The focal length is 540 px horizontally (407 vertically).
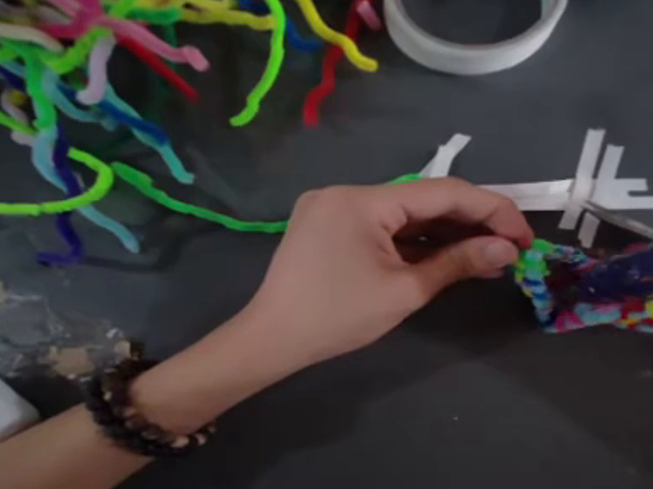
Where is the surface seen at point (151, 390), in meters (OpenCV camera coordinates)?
(-0.071, 0.078, 0.216)

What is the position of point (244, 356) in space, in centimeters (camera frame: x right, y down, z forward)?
(-3.3, 5.9, 21.2)

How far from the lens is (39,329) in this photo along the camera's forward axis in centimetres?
29.1

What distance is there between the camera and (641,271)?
0.180 metres

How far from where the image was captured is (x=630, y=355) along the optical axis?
0.815 feet

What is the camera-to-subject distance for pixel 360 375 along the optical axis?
0.260m

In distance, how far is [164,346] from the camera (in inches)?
11.06

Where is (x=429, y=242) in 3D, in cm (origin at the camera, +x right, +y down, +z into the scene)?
(4.7, -0.1, 24.8)

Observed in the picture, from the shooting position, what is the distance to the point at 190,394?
0.213 meters

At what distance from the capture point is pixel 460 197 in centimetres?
22.4

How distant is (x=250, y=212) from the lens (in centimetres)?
29.7

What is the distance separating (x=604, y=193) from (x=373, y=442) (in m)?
0.208

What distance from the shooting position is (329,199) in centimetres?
21.6
